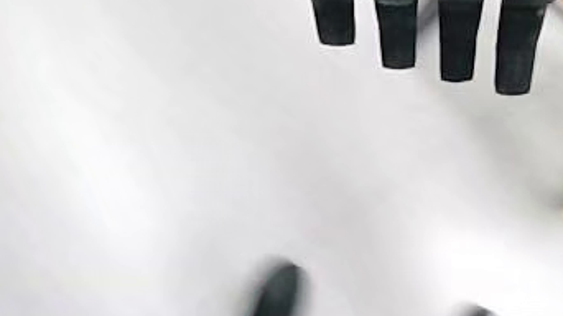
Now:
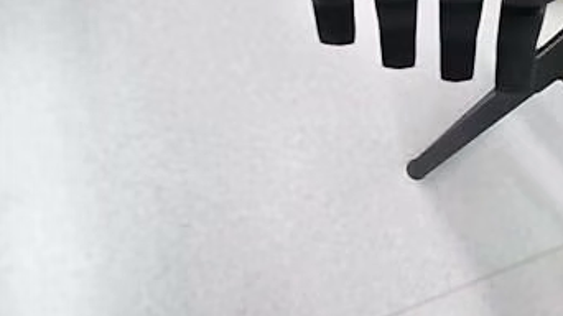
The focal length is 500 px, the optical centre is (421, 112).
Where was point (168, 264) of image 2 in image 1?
[209, 181]
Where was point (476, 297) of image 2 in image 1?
[470, 141]
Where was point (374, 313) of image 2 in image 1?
[386, 176]
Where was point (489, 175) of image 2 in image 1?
hidden
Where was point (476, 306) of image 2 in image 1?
[472, 149]
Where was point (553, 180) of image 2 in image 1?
hidden
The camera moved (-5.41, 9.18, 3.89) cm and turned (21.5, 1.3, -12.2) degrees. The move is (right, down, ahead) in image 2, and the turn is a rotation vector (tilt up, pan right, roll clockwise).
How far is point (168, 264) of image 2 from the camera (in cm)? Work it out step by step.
Match in image 1: (209, 181)
Lens distortion: small
Corrected for the turn = (209, 181) rotated by (-21.5, -1.3, 12.2) degrees = (137, 336)
Shift in y = 336 - 264 = 72 px
Pixels from centre = 336 - 112 = 224 px
Depth = (focal length * move down - pixels from centre * move ahead) / shift = (500 * 9.18 - 224 * 3.89) / 72 = (4590 - 871.36) / 72 = 3718.64 / 72 = 51.6 cm
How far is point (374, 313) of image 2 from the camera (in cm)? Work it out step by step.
Match in image 1: (386, 176)
Lens distortion: small
Corrected for the turn = (386, 176) rotated by (-21.5, -1.3, 12.2) degrees = (333, 374)
Shift in y = 374 - 313 = 61 px
Pixels from centre = 374 - 112 = 262 px
Depth = (focal length * move down - pixels from centre * move ahead) / shift = (500 * 9.18 - 262 * 3.89) / 61 = (4590 - 1019.18) / 61 = 3570.82 / 61 = 58.5 cm
